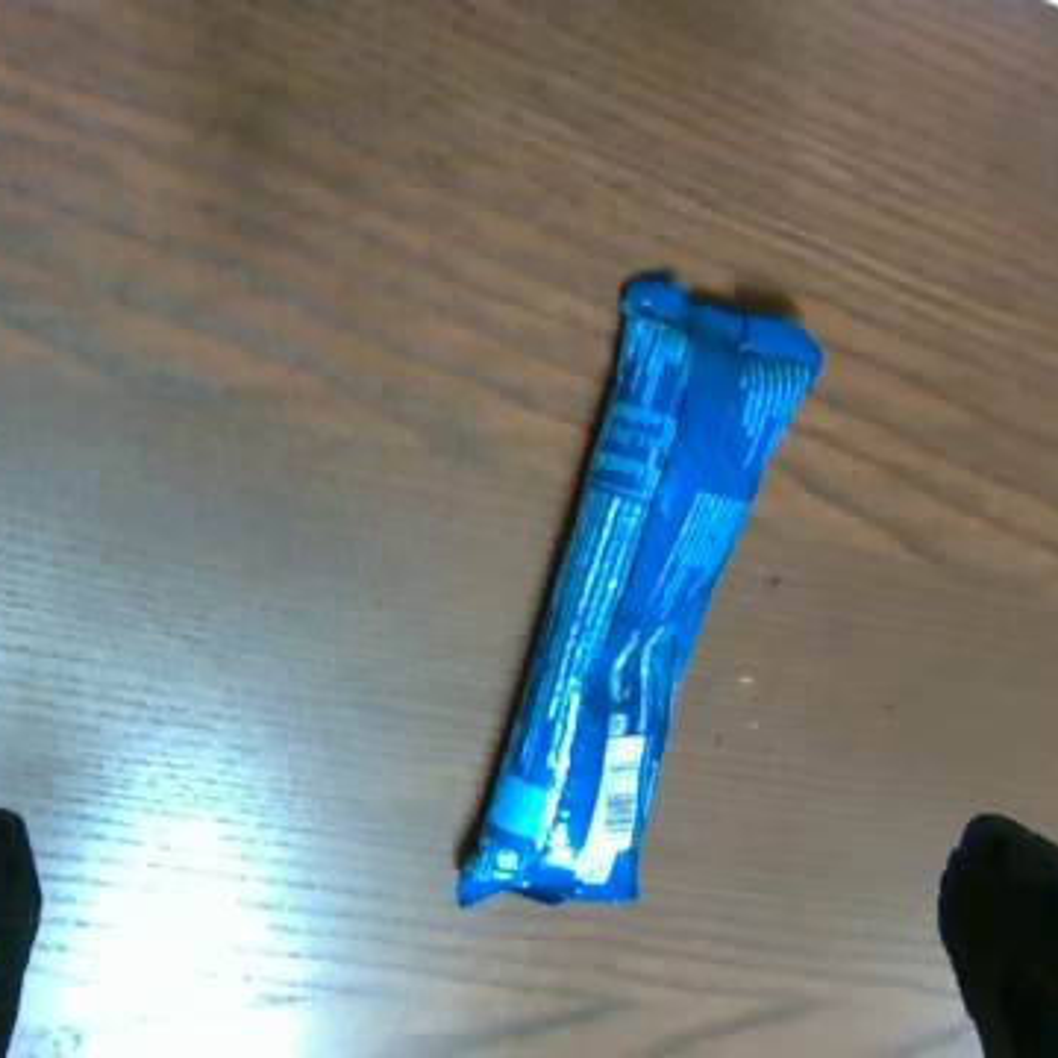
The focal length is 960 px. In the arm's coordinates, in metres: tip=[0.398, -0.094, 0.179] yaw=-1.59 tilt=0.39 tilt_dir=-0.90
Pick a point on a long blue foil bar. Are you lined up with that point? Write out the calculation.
Long blue foil bar: at (715, 377)
Where the gripper would land: (276, 515)
Offset right in the picture ≈ 0.119 m
Offset up in the picture ≈ 0.039 m
Picture right, in the arm's axes = (cos(yaw), sin(yaw)) = (cos(-1.59), sin(-1.59)) = (-0.019, -1.000)
Picture up, in the arm's axes = (-sin(yaw), cos(yaw)) = (1.000, -0.019)
Move = offset right · picture right + offset up · picture up = 0.119 · (-0.019, -1.000) + 0.039 · (1.000, -0.019) = (0.037, -0.120) m
Goal = tip + move = (0.398, -0.094) + (0.037, -0.120) = (0.435, -0.214) m
Length of the move = √(0.037² + (-0.120)²) = 0.126 m
Lined up (within 0.02 m)? 0.126 ≥ 0.02, so no
